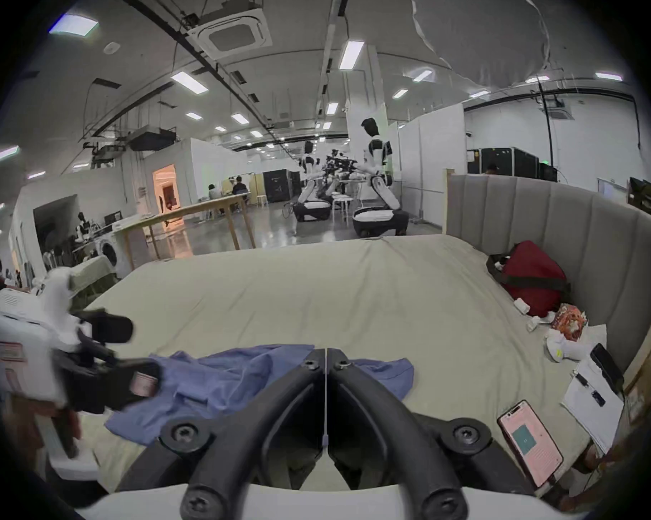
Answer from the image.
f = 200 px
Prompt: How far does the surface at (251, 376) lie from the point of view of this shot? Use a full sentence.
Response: The depth of the surface at (251, 376) is 27.8 cm.

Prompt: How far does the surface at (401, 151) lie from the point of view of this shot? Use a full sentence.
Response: The depth of the surface at (401, 151) is 336.8 cm.

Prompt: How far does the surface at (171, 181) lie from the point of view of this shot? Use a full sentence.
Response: The depth of the surface at (171, 181) is 573.5 cm.

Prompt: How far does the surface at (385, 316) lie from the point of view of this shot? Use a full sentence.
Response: The depth of the surface at (385, 316) is 46.0 cm.

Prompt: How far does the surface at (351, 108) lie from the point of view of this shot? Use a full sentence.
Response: The depth of the surface at (351, 108) is 472.2 cm.

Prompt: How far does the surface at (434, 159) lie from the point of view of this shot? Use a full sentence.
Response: The depth of the surface at (434, 159) is 247.5 cm.

